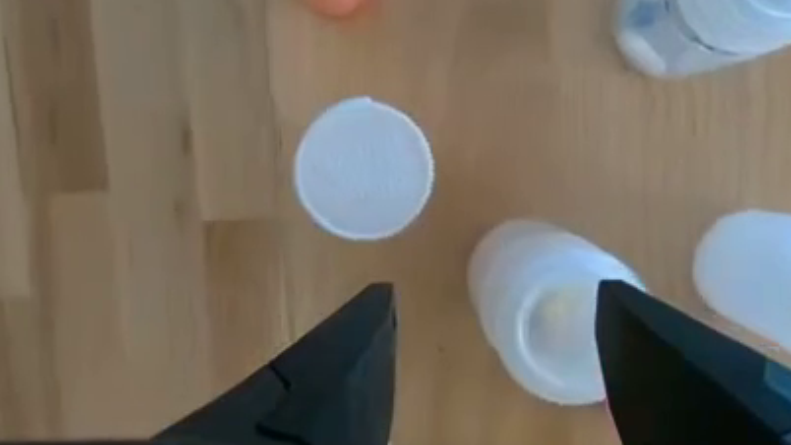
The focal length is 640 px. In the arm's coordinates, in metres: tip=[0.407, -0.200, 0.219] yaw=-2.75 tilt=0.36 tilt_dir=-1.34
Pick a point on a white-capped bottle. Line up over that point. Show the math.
White-capped bottle: at (536, 312)
Where the gripper would land: (469, 263)
Offset right in the image ≈ 0.010 m
Offset up in the image ≈ -0.006 m
Image right, in the arm's axes = (cos(yaw), sin(yaw)) = (cos(-2.75), sin(-2.75)) = (-0.924, -0.382)
Image up, in the arm's axes = (-sin(yaw), cos(yaw)) = (0.382, -0.924)
Move = offset right * image right + offset up * image up = 0.010 * (-0.924, -0.382) + (-0.006) * (0.382, -0.924) = (-0.012, 0.002) m
Goal = tip + move = (0.407, -0.200) + (-0.012, 0.002) = (0.395, -0.198) m
Length of the move = sqrt((-0.012)^2 + 0.002^2) = 0.012 m
Lined up before moving (within 0.02 m)? 0.012 < 0.02, so yes
